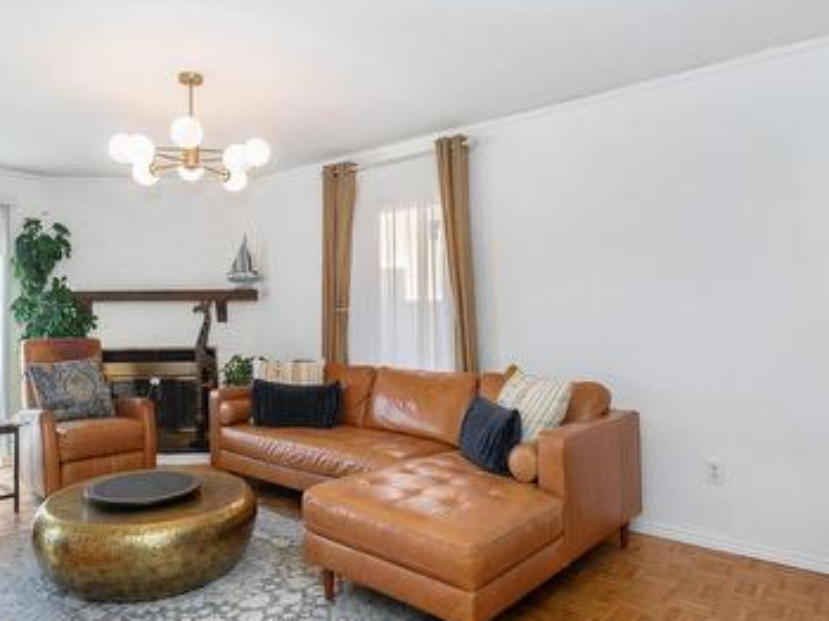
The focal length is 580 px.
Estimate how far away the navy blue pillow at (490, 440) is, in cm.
275.2
